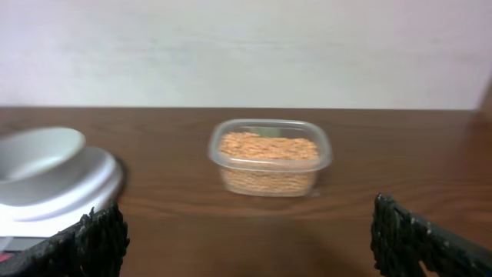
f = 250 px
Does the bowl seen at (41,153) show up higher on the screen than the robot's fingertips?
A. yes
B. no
A
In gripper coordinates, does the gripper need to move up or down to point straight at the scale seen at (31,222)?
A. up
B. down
B
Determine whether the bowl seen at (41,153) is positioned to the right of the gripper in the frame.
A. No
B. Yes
A
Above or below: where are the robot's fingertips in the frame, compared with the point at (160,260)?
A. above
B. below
A
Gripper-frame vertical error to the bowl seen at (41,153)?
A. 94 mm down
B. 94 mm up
A
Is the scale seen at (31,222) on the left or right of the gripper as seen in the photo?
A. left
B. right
A
